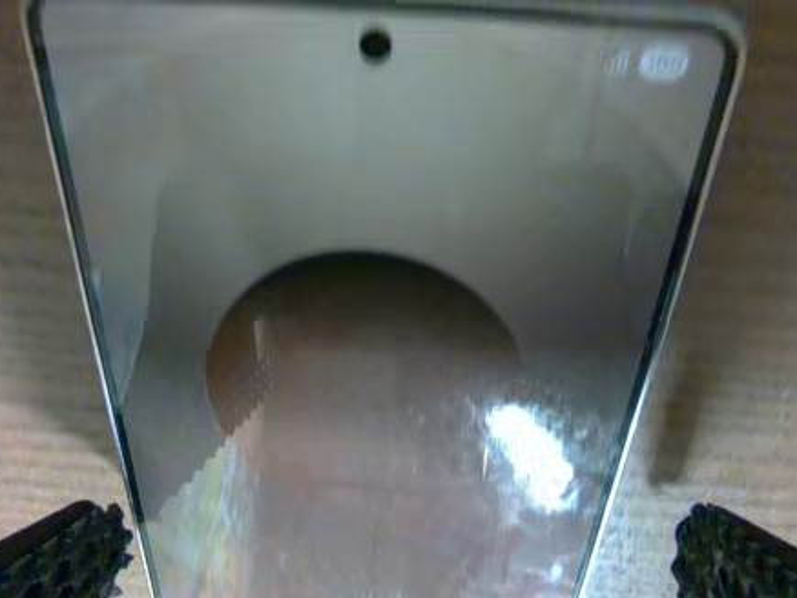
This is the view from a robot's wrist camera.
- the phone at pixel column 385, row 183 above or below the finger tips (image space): above
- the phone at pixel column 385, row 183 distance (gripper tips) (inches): 2.2
